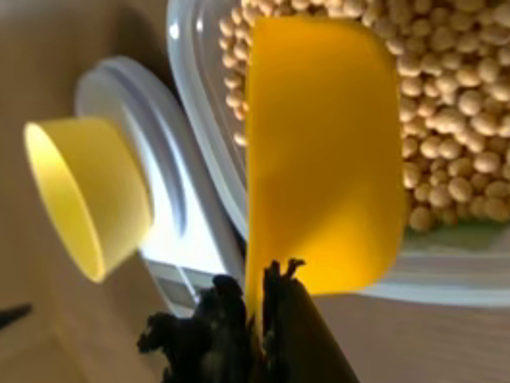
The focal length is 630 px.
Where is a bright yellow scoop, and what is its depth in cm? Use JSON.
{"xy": [325, 188], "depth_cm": 11.8}
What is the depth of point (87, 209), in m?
0.394
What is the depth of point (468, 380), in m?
0.277
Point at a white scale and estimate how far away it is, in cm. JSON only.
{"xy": [192, 252], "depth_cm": 44.0}
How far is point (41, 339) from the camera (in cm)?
117.3
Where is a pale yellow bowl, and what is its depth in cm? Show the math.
Pixel: (84, 165)
Edge pixels: (63, 121), (123, 257)
Size in the image = √((123 − 63)² + (257 − 121)²) = 149 px
Actual size ≈ 9.9 cm
Distance from the camera = focal length × actual size / size in the image = 630 × 9.9 / 149 = 41.9 cm
